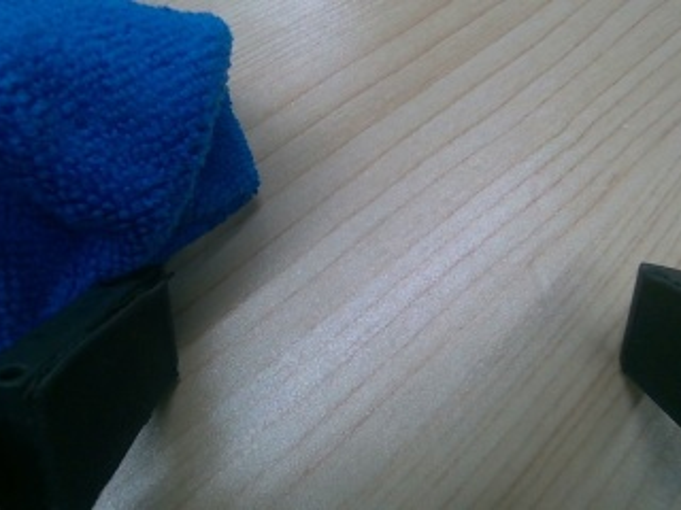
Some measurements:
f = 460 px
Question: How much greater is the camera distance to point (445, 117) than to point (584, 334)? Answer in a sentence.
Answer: The camera's distance to point (445, 117) is greater than its distance to point (584, 334) by 2.7 cm.

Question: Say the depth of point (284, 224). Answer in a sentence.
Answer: As far as I can tell, point (284, 224) is 11.2 cm from the camera.

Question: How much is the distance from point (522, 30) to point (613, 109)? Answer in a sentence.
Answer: The distance of point (522, 30) from point (613, 109) is about 3.8 cm.

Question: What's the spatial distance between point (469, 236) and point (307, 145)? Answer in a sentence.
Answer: The distance of point (469, 236) from point (307, 145) is about 4.8 cm.

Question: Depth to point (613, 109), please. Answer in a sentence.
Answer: The range from the camera to point (613, 109) is 12.6 cm.

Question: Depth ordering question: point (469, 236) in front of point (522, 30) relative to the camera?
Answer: Yes.

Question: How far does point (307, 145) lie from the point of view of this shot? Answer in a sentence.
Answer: The estimated depth of point (307, 145) from the camera is 12.2 cm.

